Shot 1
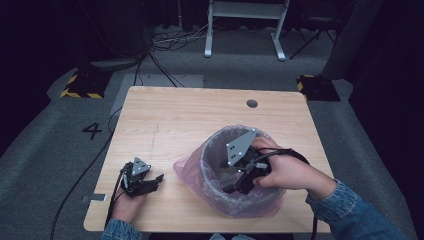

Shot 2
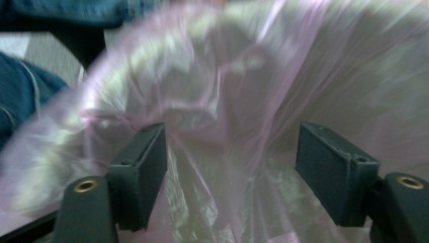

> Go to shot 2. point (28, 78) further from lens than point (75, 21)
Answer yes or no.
no
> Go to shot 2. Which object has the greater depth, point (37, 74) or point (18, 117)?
point (37, 74)
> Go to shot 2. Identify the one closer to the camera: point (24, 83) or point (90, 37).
point (24, 83)
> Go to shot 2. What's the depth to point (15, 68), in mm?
approximately 245 mm
